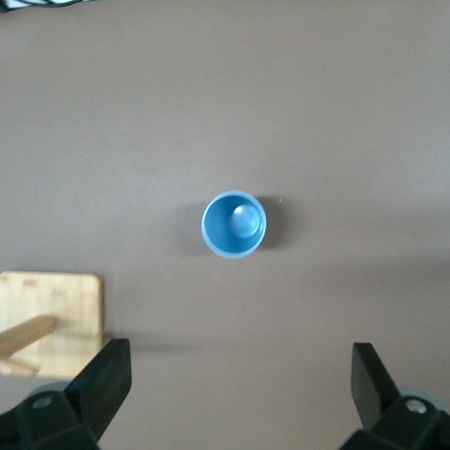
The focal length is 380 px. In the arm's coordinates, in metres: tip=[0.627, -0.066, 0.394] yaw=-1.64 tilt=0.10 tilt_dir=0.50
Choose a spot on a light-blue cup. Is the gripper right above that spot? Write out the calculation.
Light-blue cup: pixel (235, 217)
Where the gripper would land: (273, 261)
Gap right in the image ≈ -0.054 m
Gap up in the image ≈ 0.066 m
Image right, in the arm's axes = (cos(yaw), sin(yaw)) = (cos(-1.64), sin(-1.64)) = (-0.069, -0.998)
Image up, in the arm's axes = (-sin(yaw), cos(yaw)) = (0.998, -0.069)
Move = gap right * image right + gap up * image up = -0.054 * (-0.069, -0.998) + 0.066 * (0.998, -0.069) = (0.070, 0.049) m
Target = tip + move = (0.627, -0.066) + (0.070, 0.049) = (0.697, -0.017) m
Distance to move = sqrt(0.070^2 + 0.049^2) = 0.085 m
Lined up (within 0.02 m)? 0.085 >= 0.02, so no
